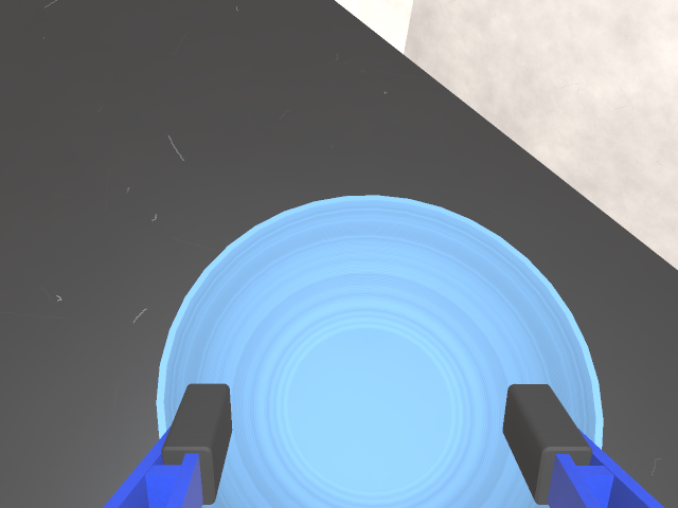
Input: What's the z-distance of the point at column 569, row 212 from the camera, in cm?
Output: 35.3 centimetres
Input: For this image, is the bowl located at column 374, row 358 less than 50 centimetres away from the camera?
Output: Yes
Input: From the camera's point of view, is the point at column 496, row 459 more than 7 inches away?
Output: Yes
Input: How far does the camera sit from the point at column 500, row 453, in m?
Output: 0.263 metres
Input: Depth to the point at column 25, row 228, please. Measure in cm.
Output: 32.9 centimetres
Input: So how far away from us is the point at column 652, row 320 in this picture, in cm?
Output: 31.8 centimetres
